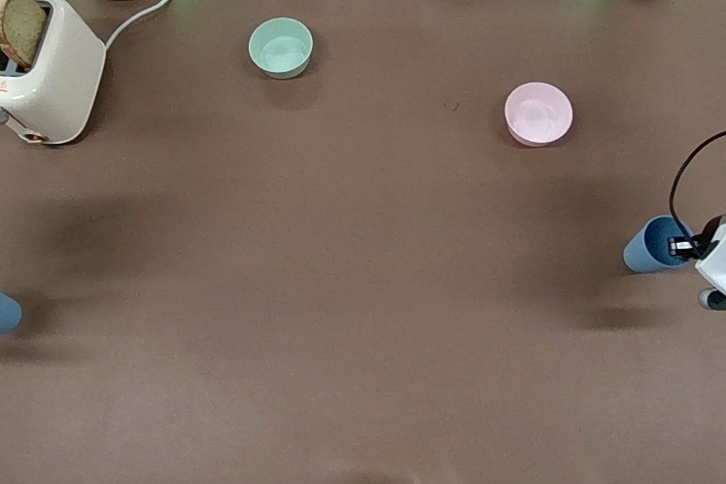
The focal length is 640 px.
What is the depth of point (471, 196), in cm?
113.4
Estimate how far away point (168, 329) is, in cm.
106.7
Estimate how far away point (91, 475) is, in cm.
98.6
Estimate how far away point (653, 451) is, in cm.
98.1
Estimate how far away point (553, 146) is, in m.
1.170
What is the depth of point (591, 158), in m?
1.159
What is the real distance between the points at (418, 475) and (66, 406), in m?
0.569
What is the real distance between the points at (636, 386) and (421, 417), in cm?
34.4
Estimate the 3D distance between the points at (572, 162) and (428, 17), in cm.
40.0
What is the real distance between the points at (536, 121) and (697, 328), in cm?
44.1
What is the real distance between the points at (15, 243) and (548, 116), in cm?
98.3
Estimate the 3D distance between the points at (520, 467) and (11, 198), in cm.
98.7
